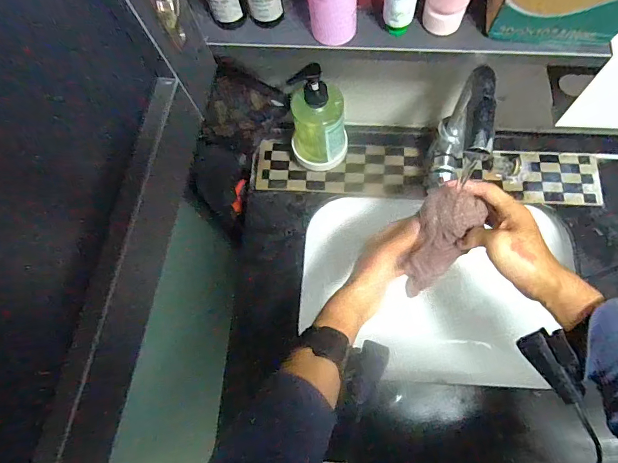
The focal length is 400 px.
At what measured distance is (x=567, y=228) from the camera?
2.086 ft

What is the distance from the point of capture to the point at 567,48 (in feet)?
1.036

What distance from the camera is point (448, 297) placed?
28.94 inches

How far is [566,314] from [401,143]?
1.284 ft

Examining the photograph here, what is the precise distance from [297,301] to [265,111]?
29.7 centimetres

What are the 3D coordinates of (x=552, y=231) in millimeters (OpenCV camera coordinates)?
(428, 0, 670)

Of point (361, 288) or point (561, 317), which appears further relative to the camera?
point (361, 288)

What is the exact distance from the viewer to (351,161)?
27.30 inches

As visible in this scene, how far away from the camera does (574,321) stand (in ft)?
1.247

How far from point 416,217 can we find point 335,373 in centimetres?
21.4

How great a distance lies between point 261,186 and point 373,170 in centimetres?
19.7

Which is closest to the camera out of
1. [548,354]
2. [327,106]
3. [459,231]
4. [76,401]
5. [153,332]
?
[76,401]

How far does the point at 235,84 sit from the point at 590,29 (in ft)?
1.324

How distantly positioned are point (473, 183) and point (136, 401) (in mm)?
518

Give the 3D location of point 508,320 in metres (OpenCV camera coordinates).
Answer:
(0.365, 0.161, 0.707)

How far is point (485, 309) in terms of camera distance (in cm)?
72.1

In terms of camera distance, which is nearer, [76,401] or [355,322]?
[76,401]

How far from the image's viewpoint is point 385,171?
26.93 inches

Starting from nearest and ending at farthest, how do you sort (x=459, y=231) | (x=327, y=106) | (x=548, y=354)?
(x=548, y=354), (x=459, y=231), (x=327, y=106)

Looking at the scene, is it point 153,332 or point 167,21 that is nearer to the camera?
point 167,21

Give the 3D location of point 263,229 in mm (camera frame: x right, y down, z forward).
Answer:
(-73, -4, 673)

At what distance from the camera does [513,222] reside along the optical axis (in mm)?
429

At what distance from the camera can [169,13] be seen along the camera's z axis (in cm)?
28.8
